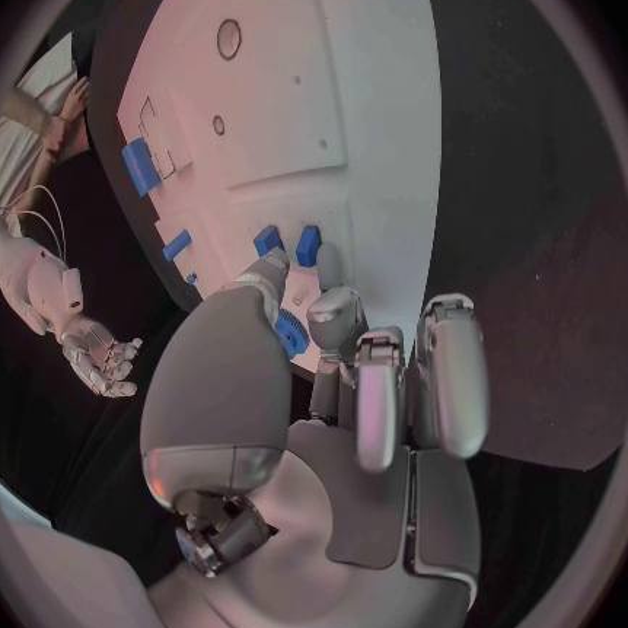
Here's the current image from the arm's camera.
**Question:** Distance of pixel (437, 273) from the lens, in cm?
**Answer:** Pixel (437, 273) sits 11.5 centimetres from the camera.

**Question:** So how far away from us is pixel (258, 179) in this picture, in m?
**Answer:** Looking through the camera, pixel (258, 179) is about 0.134 metres away.

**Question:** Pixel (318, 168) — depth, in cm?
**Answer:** The camera sees pixel (318, 168) at a depth of 10.4 centimetres.

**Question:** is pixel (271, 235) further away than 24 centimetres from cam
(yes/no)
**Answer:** No.

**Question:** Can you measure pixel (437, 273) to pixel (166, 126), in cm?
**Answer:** Straight-line distance, pixel (437, 273) to pixel (166, 126): 25.2 centimetres.

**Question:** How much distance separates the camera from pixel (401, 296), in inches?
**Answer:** From the lens, pixel (401, 296) is about 5.4 inches away.

